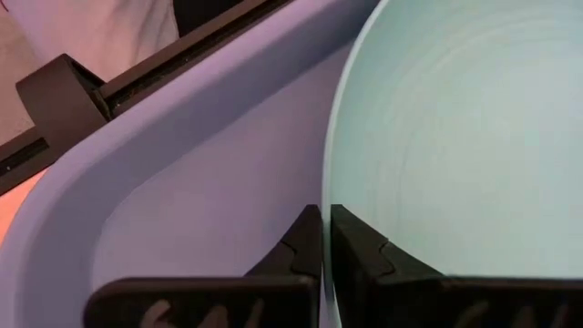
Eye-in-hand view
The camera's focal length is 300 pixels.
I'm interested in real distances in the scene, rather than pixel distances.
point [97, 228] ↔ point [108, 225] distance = 0.004 meters.
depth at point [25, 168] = 0.123 meters.
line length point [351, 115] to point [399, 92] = 0.027 meters.
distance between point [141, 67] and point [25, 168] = 0.064 meters.
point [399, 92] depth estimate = 0.124 meters.
